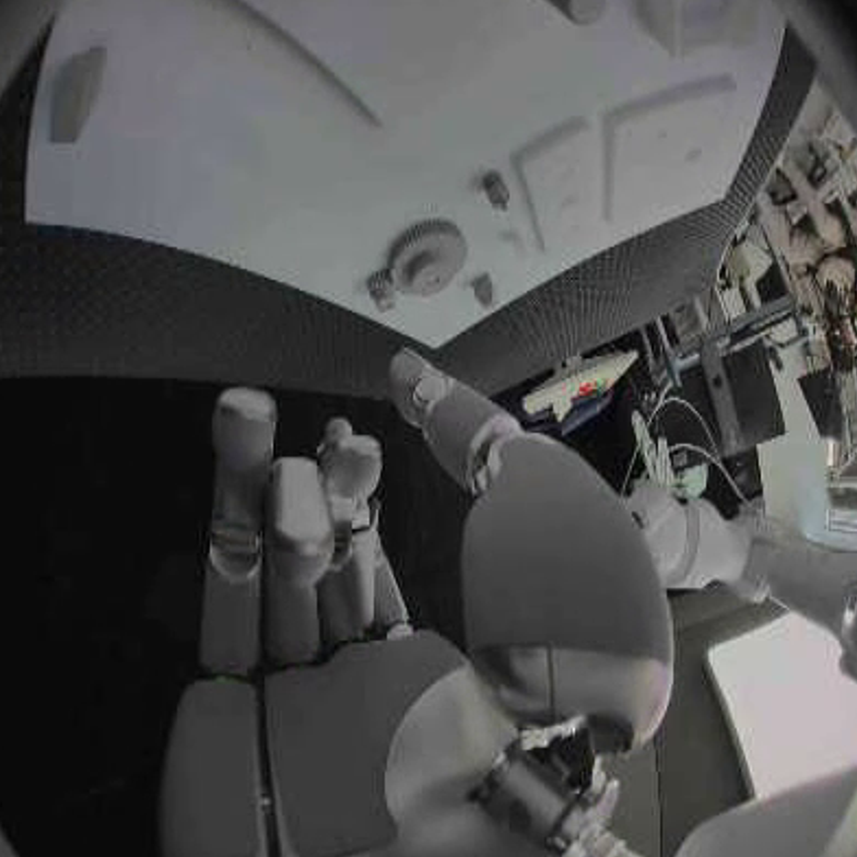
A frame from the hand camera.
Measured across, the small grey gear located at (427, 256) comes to 0.057 meters.
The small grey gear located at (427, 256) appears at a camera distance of 0.187 meters.
